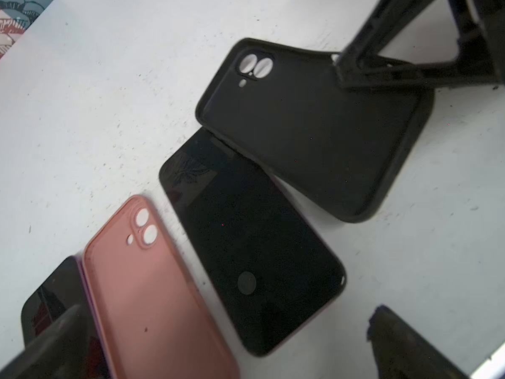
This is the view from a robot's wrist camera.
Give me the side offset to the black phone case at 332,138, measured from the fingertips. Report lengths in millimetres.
63 mm right

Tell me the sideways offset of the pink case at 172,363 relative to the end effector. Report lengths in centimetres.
3.2 cm left

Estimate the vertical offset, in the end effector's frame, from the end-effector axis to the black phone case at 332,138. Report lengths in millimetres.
24 mm up

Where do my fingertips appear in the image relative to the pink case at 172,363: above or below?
Above

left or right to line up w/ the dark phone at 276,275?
Right

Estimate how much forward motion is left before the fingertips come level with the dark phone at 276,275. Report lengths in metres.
~0.061 m

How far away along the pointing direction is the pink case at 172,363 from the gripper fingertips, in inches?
~1.8 in

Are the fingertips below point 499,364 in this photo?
No

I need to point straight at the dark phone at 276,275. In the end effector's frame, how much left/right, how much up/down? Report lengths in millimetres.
32 mm right / 47 mm down

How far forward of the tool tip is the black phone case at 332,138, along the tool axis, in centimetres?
~8.9 cm

